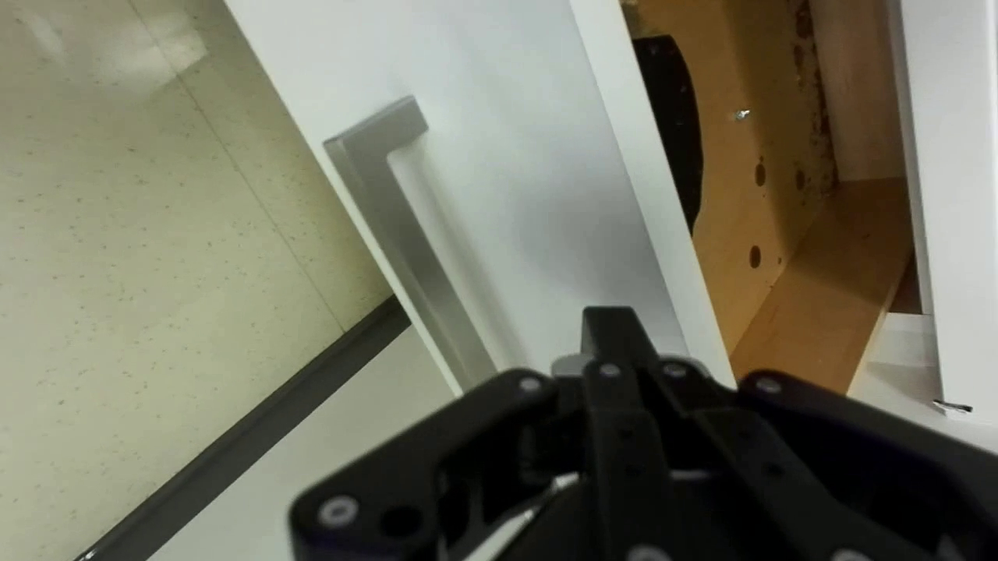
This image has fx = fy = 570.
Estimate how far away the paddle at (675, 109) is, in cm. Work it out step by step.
Actual size: about 11.4 cm
Edges: (654, 36), (701, 194)
Size in the image = sqrt((701 - 654)^2 + (194 - 36)^2) = 165 px
Depth = focal length * actual size / size in the image = 570 * 11.4 / 165 = 39.4 cm
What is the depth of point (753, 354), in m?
0.471
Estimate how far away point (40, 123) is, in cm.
71.5
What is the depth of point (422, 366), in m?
0.879
